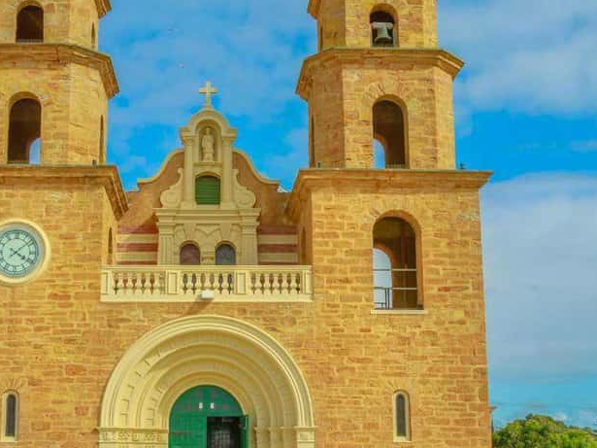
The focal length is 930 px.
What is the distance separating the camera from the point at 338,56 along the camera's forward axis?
2494 centimetres

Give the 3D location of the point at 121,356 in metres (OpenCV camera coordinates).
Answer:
(-4.32, 3.22, 22.35)

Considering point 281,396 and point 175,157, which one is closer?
point 281,396

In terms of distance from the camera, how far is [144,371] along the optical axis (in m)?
22.6

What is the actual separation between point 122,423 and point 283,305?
4894 millimetres

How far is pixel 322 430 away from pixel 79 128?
9.82m

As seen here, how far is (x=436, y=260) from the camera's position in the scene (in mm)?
23814

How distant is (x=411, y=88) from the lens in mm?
25109

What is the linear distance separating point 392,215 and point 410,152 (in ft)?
5.60

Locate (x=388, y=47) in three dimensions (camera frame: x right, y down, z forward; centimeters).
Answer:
(236, -468, 2529)

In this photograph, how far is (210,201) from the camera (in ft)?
88.8

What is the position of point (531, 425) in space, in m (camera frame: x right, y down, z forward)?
(14.09, 12.25, 57.43)

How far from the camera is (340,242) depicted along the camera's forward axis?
2376 cm

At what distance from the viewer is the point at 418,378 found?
907 inches

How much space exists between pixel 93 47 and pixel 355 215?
852cm

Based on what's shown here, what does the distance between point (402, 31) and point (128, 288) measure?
10.0 metres

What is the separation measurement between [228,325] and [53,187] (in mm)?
5583

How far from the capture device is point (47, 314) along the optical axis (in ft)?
73.4

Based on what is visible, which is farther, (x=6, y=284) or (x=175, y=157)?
(x=175, y=157)

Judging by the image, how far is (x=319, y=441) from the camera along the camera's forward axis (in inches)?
883
